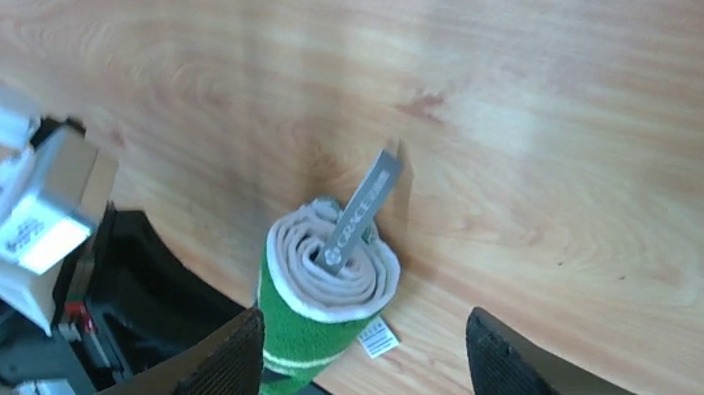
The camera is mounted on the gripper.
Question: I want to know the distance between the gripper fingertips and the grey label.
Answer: roughly 3.4 in

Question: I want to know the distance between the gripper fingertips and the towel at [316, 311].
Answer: roughly 2.9 in

